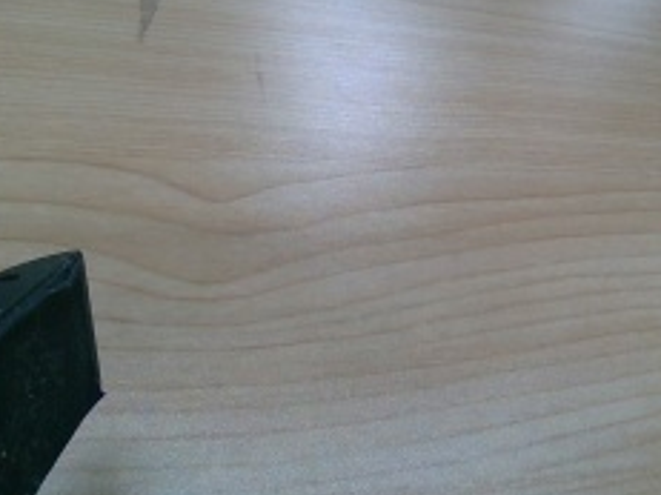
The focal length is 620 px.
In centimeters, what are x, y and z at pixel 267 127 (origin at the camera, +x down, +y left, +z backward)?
(-3.3, 1.7, -17.3)

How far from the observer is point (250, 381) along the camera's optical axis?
4.84 inches

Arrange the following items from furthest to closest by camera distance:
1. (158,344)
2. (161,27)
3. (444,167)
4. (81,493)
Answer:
(161,27), (444,167), (158,344), (81,493)

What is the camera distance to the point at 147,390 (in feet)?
0.39

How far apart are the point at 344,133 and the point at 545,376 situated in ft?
0.28

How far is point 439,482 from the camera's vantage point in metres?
0.12

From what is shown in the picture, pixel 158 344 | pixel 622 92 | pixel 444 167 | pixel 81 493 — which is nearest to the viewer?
pixel 81 493

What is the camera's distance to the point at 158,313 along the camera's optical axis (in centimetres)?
13.0

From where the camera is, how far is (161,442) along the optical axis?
0.11 meters

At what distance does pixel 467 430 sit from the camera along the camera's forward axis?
0.12 m

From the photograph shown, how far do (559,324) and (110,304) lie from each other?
0.10m

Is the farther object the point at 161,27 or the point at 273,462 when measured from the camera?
the point at 161,27

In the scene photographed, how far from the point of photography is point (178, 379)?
0.397ft

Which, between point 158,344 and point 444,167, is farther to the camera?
point 444,167

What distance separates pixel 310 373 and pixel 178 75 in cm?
10.1

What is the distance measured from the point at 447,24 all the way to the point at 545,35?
0.126ft

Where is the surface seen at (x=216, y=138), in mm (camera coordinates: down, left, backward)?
(-29, 30, -166)

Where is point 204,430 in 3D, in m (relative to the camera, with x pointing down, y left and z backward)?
(0.034, 0.023, -0.115)

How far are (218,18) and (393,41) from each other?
0.191ft

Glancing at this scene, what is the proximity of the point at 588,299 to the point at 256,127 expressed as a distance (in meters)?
0.10

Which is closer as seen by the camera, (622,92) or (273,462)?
(273,462)

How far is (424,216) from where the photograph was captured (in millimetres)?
161

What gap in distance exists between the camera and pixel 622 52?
0.768 ft
